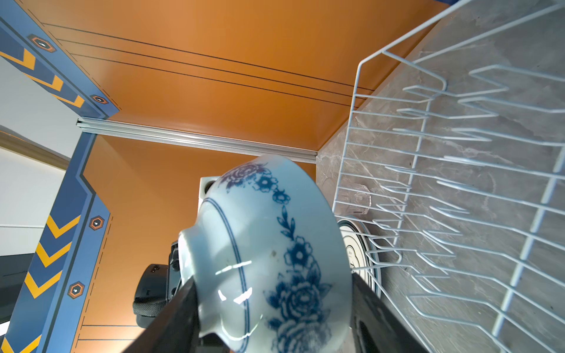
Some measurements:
the spot at pixel (484, 217) depth estimate = 9.1 in
the spot at pixel (477, 142) depth estimate = 9.8 in
the spot at pixel (59, 234) depth estimate = 26.3 in
the spot at pixel (430, 162) depth estimate = 12.2 in
the spot at pixel (460, 138) depth estimate = 10.4 in
the spot at pixel (48, 78) depth estimate = 22.3 in
the spot at pixel (408, 318) camera distance = 12.4 in
